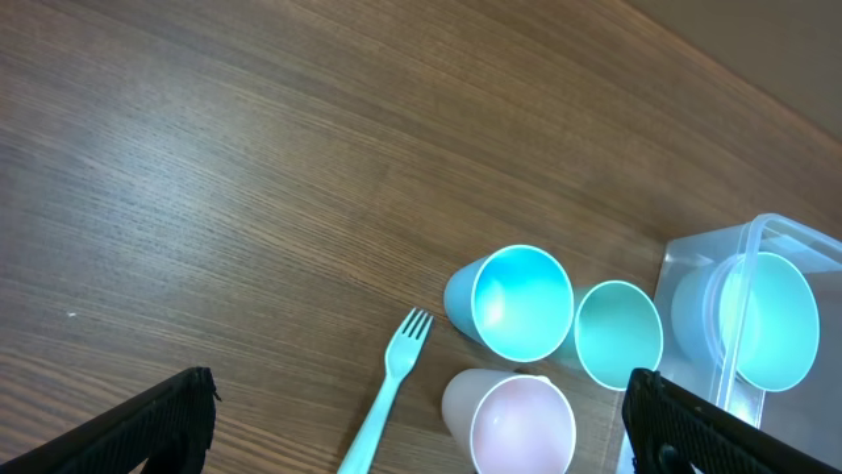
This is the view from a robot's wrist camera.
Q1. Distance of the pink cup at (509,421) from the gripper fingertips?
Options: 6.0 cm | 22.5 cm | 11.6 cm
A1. 22.5 cm

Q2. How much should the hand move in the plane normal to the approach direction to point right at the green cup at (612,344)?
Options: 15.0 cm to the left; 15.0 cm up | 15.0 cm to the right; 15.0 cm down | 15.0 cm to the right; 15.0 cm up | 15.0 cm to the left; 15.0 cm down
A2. 15.0 cm to the right; 15.0 cm down

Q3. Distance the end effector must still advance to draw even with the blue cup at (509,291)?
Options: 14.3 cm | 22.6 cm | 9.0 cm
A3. 22.6 cm

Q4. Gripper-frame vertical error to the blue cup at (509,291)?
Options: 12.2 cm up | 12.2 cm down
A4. 12.2 cm down

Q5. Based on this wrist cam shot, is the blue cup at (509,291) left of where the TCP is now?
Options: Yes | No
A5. No

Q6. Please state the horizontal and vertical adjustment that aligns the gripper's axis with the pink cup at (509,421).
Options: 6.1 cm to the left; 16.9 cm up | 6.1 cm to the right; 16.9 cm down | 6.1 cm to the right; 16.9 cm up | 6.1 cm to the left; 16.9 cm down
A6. 6.1 cm to the right; 16.9 cm down

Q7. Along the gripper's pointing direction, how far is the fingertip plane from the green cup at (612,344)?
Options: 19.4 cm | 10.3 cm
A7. 19.4 cm

